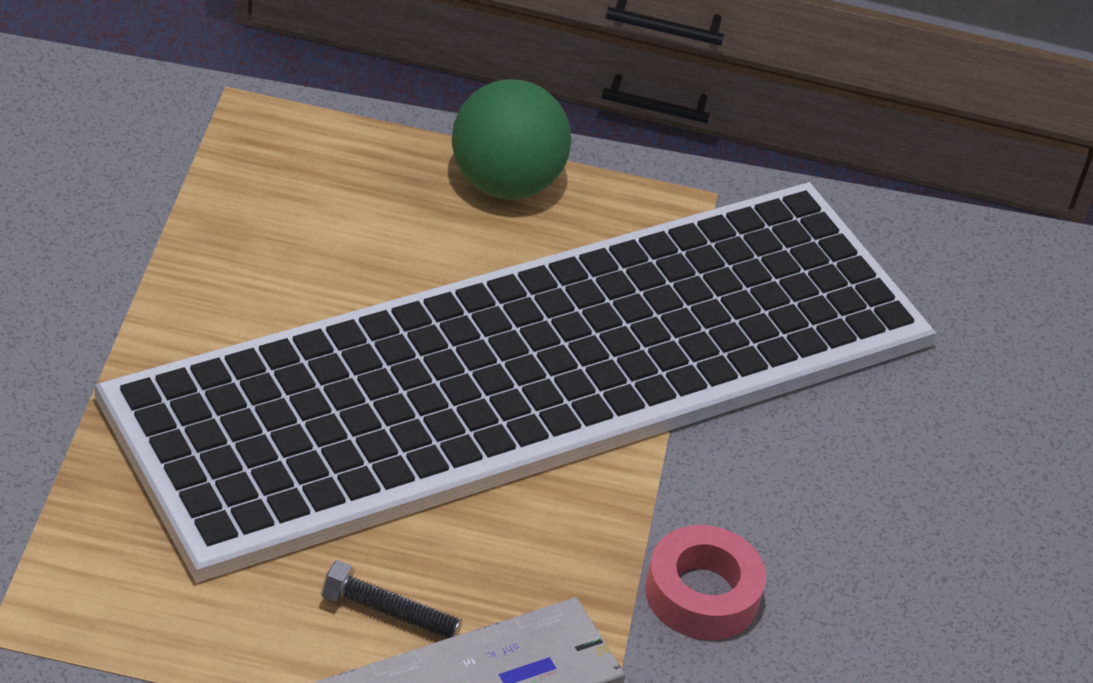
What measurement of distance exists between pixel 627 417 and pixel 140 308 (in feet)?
0.864

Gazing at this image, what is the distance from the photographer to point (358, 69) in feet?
8.542

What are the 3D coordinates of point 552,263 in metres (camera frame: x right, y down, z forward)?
(0.003, -0.042, 1.396)

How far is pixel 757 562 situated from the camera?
1.264m

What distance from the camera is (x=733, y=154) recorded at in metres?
2.585

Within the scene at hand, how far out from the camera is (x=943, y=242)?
58.09 inches

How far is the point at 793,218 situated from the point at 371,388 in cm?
28.2

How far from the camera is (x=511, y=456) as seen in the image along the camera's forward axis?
1.298m

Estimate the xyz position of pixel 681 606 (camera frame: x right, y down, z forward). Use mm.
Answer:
(65, 127, 1238)

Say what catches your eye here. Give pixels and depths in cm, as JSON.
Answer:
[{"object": "bolt", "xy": [386, 601], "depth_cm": 122.4}]

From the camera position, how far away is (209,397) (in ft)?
4.251

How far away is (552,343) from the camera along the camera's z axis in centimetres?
135.4

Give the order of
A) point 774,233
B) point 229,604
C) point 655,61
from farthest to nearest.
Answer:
point 655,61, point 774,233, point 229,604

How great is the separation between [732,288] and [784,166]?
1199 millimetres

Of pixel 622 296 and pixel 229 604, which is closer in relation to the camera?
pixel 229 604

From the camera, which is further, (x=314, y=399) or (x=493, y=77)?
(x=493, y=77)

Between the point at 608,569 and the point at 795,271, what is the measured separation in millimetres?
235

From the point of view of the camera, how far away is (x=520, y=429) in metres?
1.308
